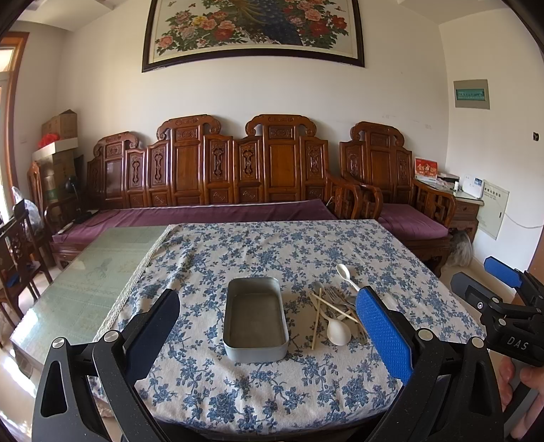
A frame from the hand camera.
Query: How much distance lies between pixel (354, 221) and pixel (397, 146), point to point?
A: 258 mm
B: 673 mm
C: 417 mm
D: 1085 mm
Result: D
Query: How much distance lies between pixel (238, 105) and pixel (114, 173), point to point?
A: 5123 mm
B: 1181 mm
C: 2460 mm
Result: B
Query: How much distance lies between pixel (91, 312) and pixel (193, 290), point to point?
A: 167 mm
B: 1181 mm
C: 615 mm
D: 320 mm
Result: D
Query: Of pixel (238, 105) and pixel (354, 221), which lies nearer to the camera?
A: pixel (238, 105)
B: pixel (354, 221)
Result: B
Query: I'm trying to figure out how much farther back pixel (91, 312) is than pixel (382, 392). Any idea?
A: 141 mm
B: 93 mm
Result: A
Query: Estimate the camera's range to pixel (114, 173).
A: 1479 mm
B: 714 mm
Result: A
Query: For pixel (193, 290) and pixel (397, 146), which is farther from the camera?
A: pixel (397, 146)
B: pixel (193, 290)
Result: A
